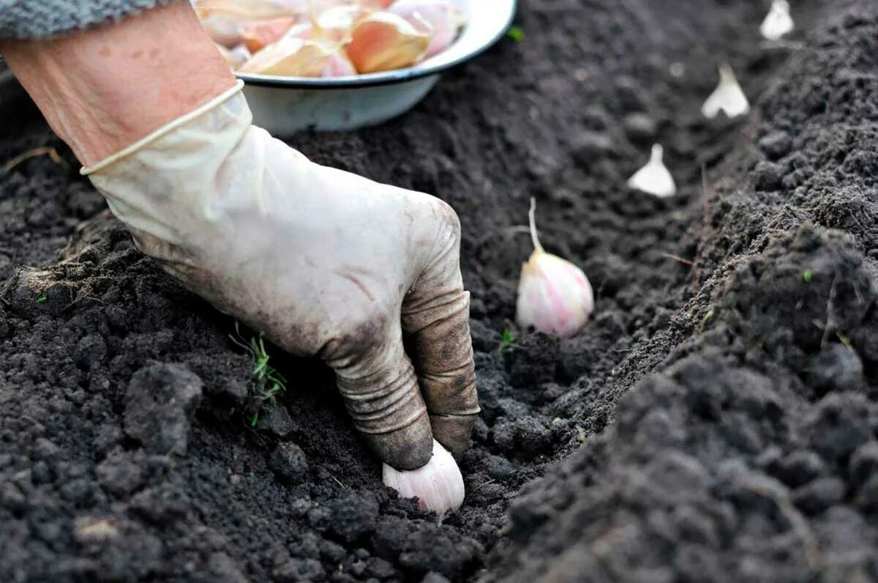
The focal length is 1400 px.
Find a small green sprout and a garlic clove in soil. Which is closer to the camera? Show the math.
Small green sprout: at (260, 373), depth ≈ 54.4 cm
Garlic clove in soil: at (552, 292), depth ≈ 67.2 cm
Compare the depths: 54.4 < 67.2
Closer to the camera: small green sprout
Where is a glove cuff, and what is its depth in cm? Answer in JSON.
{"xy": [165, 130], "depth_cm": 50.6}
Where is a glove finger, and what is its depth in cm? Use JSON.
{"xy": [444, 344], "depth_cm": 57.4}
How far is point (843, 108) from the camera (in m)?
0.714
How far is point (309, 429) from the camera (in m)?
0.565
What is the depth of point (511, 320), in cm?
68.6
